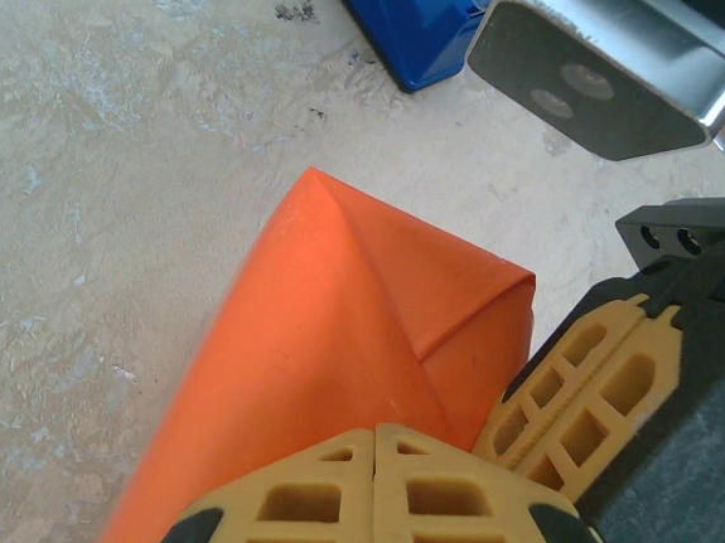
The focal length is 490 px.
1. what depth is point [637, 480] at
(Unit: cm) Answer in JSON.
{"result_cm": 6.6}
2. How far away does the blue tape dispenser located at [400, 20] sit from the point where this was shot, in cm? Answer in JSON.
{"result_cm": 30.9}
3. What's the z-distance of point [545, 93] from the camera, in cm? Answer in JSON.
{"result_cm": 9.3}
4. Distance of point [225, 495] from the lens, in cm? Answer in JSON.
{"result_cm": 6.8}
